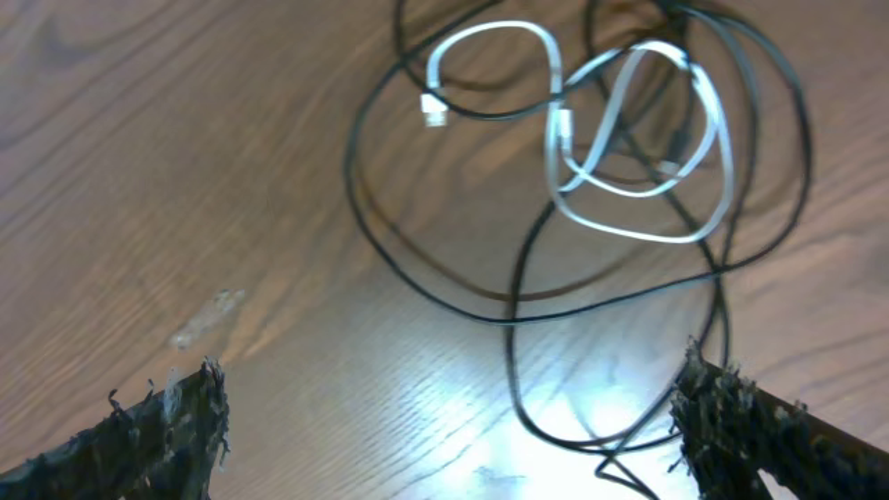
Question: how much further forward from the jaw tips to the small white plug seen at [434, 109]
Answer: 9.8 in

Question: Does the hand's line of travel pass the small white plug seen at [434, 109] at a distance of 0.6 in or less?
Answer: no

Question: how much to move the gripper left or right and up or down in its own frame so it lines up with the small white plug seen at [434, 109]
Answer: 0.2 in to the left, 1.2 in up

